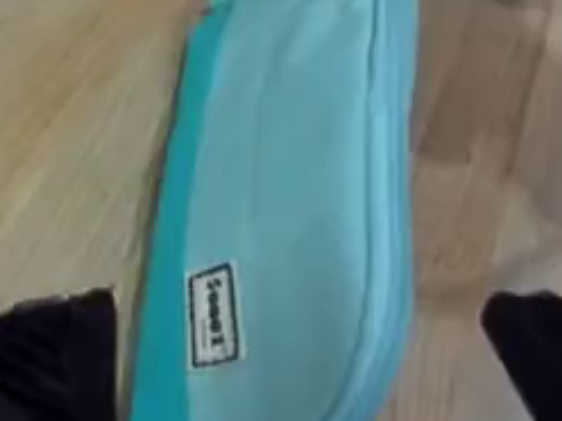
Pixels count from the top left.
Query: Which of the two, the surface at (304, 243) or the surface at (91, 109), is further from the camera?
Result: the surface at (91, 109)
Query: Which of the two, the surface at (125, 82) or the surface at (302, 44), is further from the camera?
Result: the surface at (125, 82)
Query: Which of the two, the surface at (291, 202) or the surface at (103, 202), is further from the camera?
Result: the surface at (103, 202)
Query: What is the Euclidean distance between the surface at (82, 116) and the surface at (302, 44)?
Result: 10cm
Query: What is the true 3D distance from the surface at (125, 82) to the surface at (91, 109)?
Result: 2cm
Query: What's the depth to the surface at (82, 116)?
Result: 34cm
